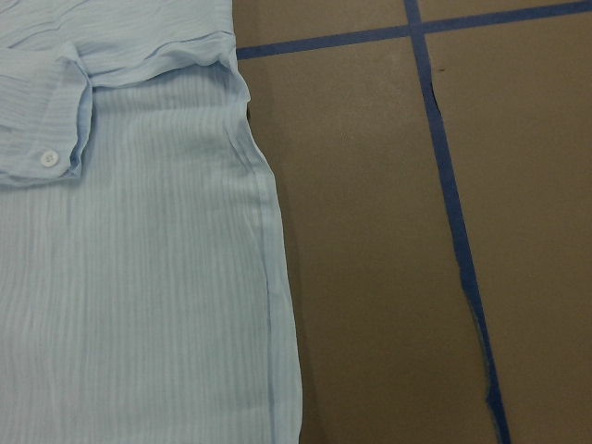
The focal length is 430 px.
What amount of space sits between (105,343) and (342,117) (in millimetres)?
216

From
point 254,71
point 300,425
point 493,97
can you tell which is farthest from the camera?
point 254,71

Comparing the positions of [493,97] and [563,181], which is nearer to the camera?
[563,181]

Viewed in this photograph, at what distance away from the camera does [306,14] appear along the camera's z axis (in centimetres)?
33.0

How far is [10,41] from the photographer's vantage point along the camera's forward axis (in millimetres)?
341

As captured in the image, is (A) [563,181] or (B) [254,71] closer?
(A) [563,181]

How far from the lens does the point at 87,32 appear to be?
33.7cm

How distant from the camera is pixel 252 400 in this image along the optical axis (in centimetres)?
25.2

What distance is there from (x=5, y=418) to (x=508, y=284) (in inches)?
12.54

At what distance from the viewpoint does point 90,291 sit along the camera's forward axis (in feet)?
0.914

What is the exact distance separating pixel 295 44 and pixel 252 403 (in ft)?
0.826

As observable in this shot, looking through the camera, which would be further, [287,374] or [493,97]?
[493,97]

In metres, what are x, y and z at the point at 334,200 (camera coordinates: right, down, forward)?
(0.025, -0.014, 0.285)

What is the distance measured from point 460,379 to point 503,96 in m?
0.191

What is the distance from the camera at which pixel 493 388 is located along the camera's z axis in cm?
24.5

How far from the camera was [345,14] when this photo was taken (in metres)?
0.327

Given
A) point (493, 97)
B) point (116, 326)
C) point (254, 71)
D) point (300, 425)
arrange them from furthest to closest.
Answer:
point (254, 71), point (493, 97), point (116, 326), point (300, 425)

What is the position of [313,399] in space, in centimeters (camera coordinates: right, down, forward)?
(0.9, 10.5, 25.1)

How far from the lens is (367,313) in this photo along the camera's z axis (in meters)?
0.262

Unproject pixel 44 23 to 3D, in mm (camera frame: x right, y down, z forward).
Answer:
(-204, -160, 345)

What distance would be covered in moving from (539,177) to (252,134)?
0.194 meters

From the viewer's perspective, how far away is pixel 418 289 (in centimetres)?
26.4

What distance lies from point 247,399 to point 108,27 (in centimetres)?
29.7
